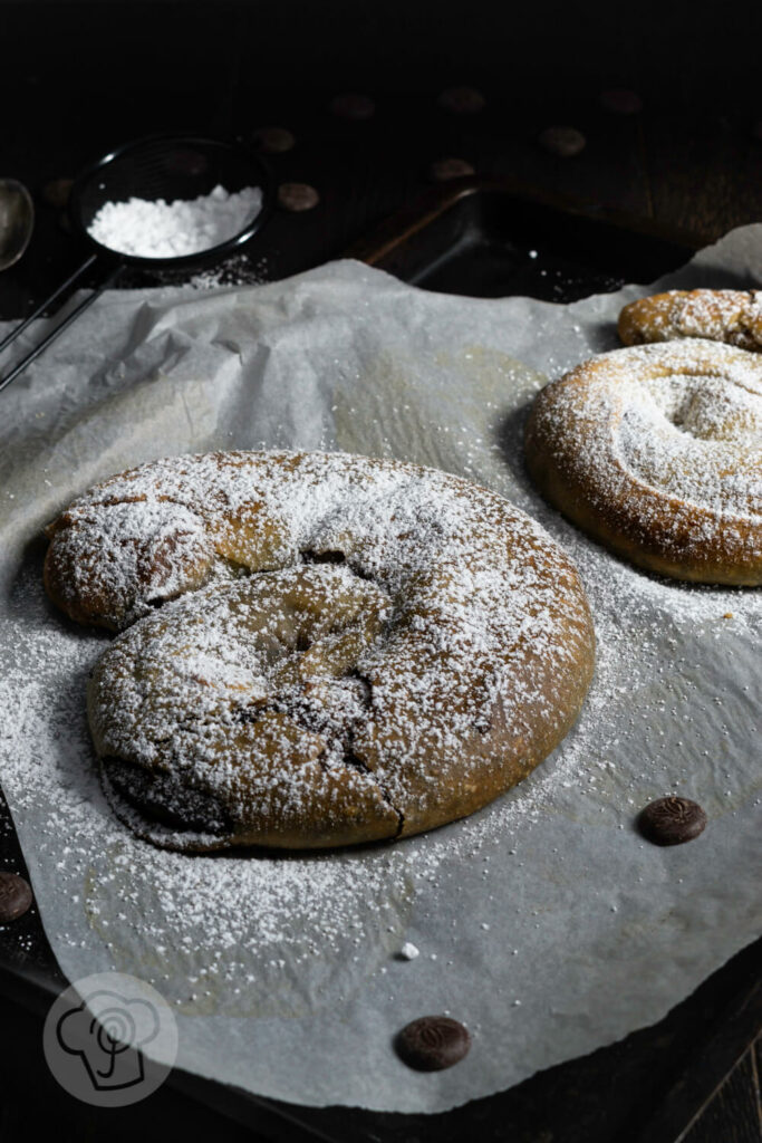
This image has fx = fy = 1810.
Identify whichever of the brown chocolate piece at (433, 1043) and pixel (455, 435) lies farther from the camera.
Pixel (455, 435)
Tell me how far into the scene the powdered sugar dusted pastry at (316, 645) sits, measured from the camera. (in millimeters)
488 mm
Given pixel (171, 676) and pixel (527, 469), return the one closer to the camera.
Pixel (171, 676)
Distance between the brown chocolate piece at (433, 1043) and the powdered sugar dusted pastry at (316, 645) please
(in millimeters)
112 mm
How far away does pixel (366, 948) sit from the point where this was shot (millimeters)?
454 mm
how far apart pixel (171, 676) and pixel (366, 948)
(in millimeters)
88 mm
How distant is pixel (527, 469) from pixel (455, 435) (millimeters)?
26 mm
